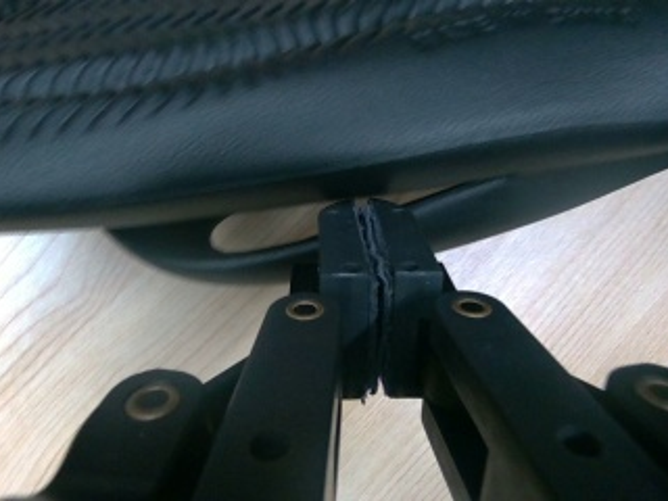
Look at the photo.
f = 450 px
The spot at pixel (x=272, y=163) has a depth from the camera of 4 inches.
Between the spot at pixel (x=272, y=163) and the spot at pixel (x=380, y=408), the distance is 4 inches.
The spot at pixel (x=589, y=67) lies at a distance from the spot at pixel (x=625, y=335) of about 5 inches.
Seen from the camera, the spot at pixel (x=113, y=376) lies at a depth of 6 inches.
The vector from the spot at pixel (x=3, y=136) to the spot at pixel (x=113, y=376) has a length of 4 inches.
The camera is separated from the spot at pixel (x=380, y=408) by 7 inches.
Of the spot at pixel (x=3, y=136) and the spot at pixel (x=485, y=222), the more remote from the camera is the spot at pixel (x=485, y=222).
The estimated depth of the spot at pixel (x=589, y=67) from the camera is 4 inches.
